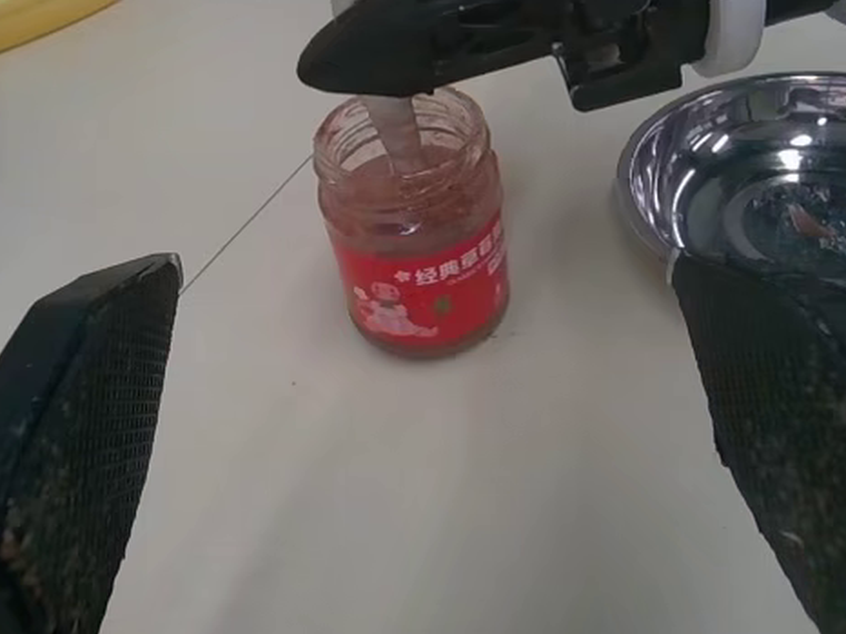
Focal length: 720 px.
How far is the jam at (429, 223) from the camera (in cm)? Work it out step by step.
True size ≈ 5.3 cm
Endpoints: (328, 233), (501, 216)
Size in pixels = sqrt((501 - 328)^2 + (233 - 216)^2) = 174 px
Depth = focal length * true size / size in pixels = 720 * 5.3 / 174 = 21.9 cm
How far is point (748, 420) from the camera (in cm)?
8.2
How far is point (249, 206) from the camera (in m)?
0.334
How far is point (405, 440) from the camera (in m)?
0.223
